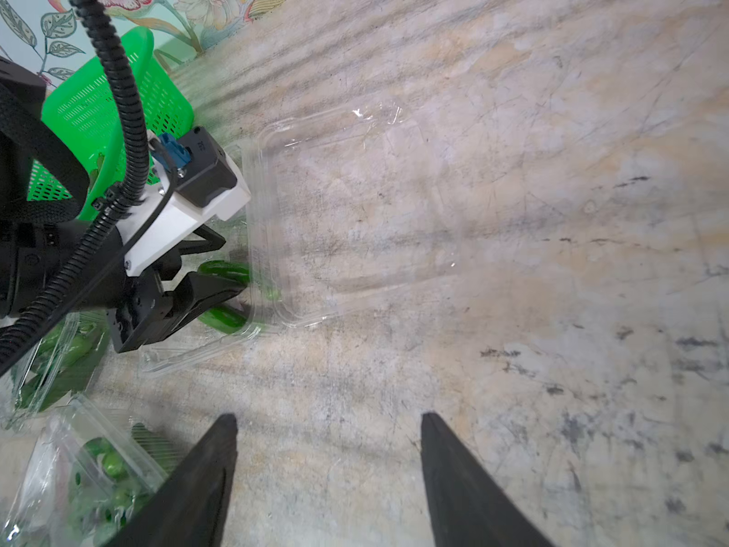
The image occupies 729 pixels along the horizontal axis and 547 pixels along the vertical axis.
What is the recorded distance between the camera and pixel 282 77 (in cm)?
35.2

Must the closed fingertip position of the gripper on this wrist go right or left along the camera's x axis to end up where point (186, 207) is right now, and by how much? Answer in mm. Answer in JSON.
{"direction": "left", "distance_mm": 93}

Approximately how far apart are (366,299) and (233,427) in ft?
0.49

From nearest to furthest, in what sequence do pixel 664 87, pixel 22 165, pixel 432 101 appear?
pixel 22 165 < pixel 664 87 < pixel 432 101

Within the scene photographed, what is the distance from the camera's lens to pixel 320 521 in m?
0.21

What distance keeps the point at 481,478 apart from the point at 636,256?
0.556 ft

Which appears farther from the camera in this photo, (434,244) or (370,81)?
(370,81)

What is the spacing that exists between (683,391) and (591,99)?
0.16 meters

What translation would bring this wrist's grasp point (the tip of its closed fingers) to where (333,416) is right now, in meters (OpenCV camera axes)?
(-0.012, 0.048, 0.125)

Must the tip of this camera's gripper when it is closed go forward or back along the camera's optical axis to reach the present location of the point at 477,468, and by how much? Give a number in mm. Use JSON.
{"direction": "back", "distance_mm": 20}

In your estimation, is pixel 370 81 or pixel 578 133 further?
pixel 370 81

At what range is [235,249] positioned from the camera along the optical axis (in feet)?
1.01

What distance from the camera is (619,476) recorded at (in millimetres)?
164

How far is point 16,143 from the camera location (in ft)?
0.36

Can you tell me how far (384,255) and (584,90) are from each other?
0.541ft

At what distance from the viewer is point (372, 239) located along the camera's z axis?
9.76 inches

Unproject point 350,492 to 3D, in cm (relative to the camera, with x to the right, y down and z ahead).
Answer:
(-1.1, 13.2, 20.4)

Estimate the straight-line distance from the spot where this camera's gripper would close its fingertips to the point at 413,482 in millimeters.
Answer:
125

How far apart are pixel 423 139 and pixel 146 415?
36.2cm

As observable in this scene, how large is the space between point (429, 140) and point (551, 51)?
9.8 cm

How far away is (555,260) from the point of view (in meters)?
0.20

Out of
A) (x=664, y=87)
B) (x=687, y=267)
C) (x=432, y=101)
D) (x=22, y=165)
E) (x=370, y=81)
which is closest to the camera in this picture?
(x=22, y=165)

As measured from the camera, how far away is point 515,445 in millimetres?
180

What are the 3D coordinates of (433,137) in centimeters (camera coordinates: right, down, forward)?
(5.3, -10.2, 25.2)

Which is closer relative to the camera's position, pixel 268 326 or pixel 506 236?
pixel 506 236

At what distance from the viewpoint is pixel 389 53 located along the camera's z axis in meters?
0.30

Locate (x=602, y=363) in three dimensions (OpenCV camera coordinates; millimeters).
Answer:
(121, 43, 177)
